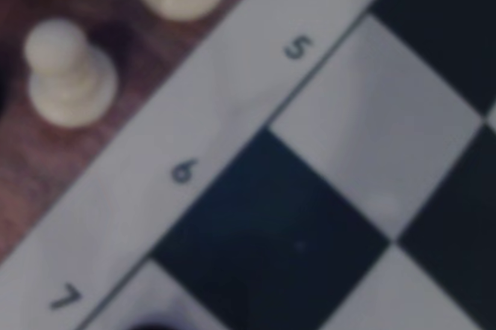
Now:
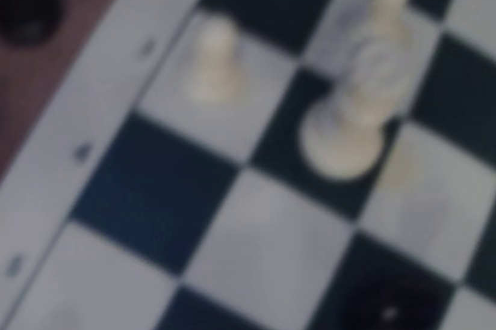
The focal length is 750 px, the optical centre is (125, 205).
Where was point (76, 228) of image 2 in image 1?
[377, 26]
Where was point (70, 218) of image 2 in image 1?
[369, 13]
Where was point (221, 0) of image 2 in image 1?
out of view
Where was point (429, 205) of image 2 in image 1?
out of view
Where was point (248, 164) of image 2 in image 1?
out of view
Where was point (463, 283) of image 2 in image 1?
out of view
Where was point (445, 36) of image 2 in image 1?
out of view
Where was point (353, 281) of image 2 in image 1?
out of view
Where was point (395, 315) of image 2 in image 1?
out of view
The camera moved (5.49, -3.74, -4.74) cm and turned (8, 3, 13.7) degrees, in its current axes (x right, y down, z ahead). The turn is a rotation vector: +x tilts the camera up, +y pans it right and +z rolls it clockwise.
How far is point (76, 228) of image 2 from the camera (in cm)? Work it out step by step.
Same point in image 1: (377, 26)
Lens distortion: too large to triangulate
Depth by eye: about 21.4 cm
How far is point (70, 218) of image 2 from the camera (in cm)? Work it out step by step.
Same point in image 1: (369, 13)
Lens distortion: too large to triangulate
Depth by eye: about 21.5 cm
